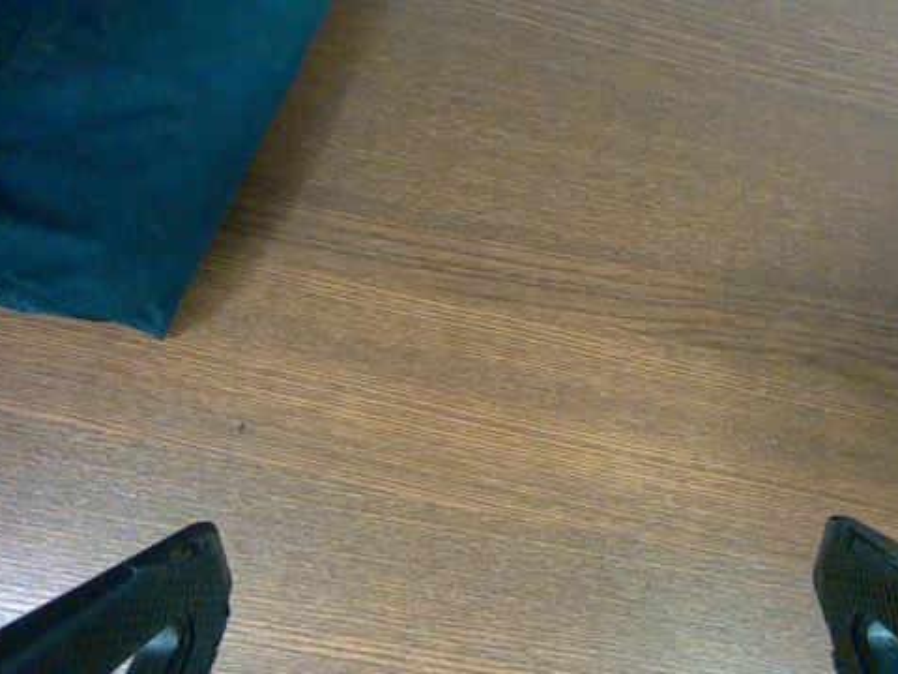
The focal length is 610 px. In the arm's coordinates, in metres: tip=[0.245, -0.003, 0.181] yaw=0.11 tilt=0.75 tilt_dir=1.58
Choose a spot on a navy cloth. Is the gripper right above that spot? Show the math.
Navy cloth: pixel (103, 100)
Spot straight below the gripper: (485, 531)
Offset right in the picture ≈ -0.176 m
Offset up in the picture ≈ 0.181 m
Picture right, in the arm's axes = (cos(yaw), sin(yaw)) = (cos(0.11), sin(0.11)) = (0.994, 0.110)
Picture up, in the arm's axes = (-sin(yaw), cos(yaw)) = (-0.110, 0.994)
Move = offset right · picture right + offset up · picture up = -0.176 · (0.994, 0.110) + 0.181 · (-0.110, 0.994) = (-0.195, 0.161) m
Goal = tip + move = (0.245, -0.003) + (-0.195, 0.161) = (0.050, 0.158) m
Distance to move = √((-0.195)² + 0.161²) = 0.253 m
Lined up (within 0.02 m)? 0.253 ≥ 0.02, so no
